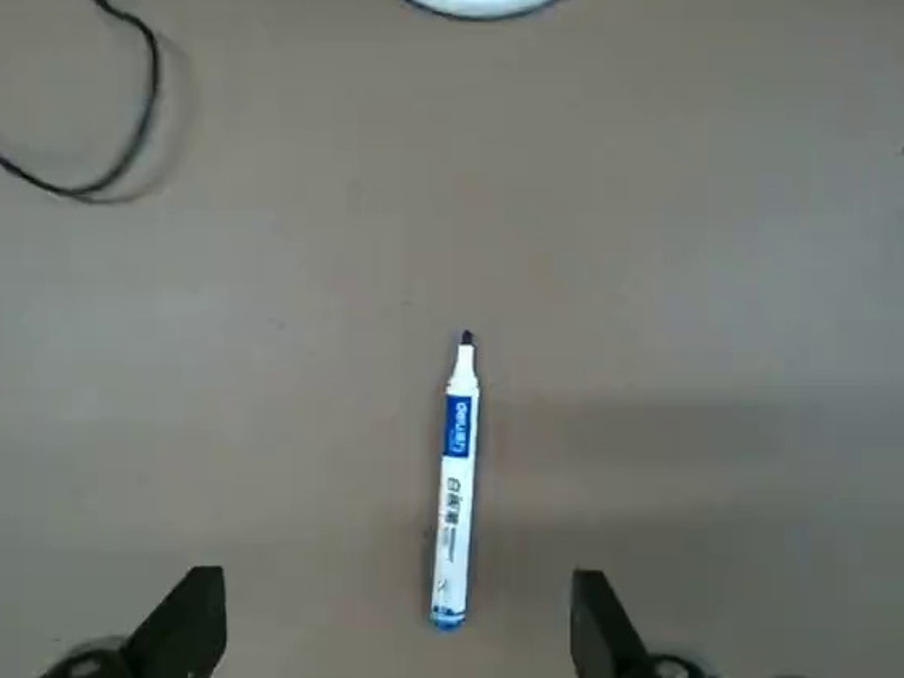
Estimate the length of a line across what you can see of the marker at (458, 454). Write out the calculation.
True span ~ 13.7 cm
Endpoints: (447, 630), (467, 332)
Span in the image = sqrt((467 - 447)**2 + (630 - 332)**2) = 299 px
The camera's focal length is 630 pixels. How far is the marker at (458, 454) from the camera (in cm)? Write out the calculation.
Distance from the camera = focal length * true span / span in the image = 630 * 13.7 / 299 = 28.9 cm
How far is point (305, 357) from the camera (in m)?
0.295
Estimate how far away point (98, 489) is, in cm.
29.5
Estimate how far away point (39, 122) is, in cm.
29.6
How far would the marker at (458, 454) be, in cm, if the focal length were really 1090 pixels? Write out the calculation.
Distance from the camera = focal length * true span / span in the image = 1090 * 13.7 / 299 = 49.9 cm
